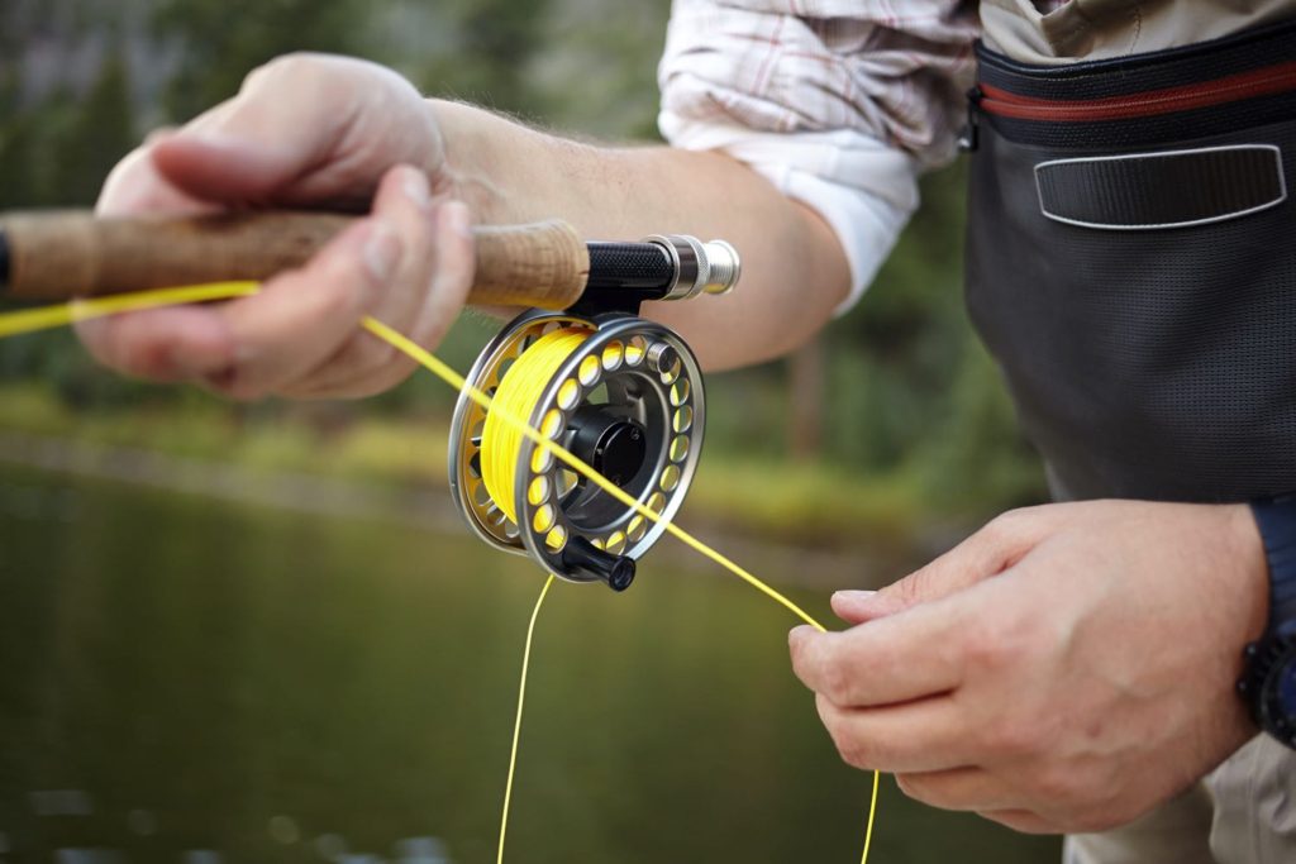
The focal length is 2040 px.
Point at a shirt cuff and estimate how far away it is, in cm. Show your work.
Pixel: (824, 181)
Opposite edges: (663, 111), (905, 223)
Size in pixels = sqrt((905 - 663)**2 + (223 - 111)**2) = 267 px
True size ~ 10.3 cm
Depth = focal length * true size / size in pixels = 2040 * 10.3 / 267 = 78.7 cm
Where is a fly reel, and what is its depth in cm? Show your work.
Pixel: (592, 419)
Opposite edges: (518, 550), (689, 239)
Size in pixels = sqrt((689 - 518)**2 + (550 - 239)**2) = 355 px
True size ~ 11.1 cm
Depth = focal length * true size / size in pixels = 2040 * 11.1 / 355 = 63.8 cm
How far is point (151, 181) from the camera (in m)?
0.536
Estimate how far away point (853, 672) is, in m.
0.574
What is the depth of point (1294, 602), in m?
0.593
